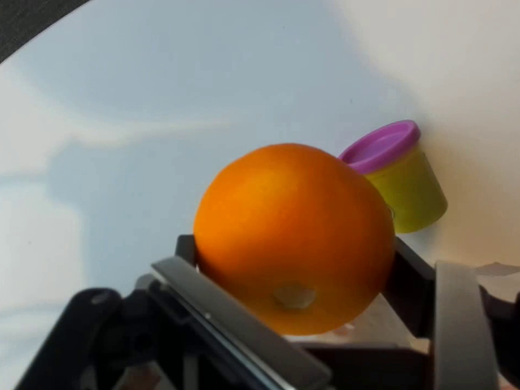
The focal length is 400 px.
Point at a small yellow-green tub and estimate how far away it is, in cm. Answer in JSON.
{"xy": [411, 191], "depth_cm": 23.3}
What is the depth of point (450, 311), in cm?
9.3
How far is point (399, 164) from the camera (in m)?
0.225
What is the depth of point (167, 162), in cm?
27.4
